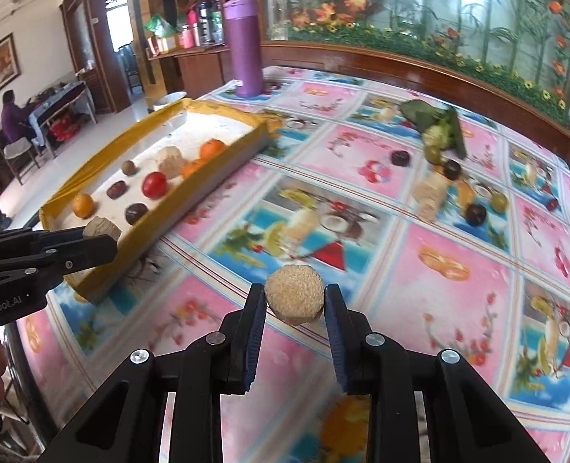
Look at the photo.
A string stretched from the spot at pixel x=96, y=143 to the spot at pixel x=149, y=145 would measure 2826 mm.
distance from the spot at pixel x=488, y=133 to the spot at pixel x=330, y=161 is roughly 322 mm
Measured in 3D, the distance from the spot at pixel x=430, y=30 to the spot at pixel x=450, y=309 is 1256 mm.
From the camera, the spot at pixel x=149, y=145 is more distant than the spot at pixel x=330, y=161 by 50 mm.
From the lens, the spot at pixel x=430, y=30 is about 742 mm away.
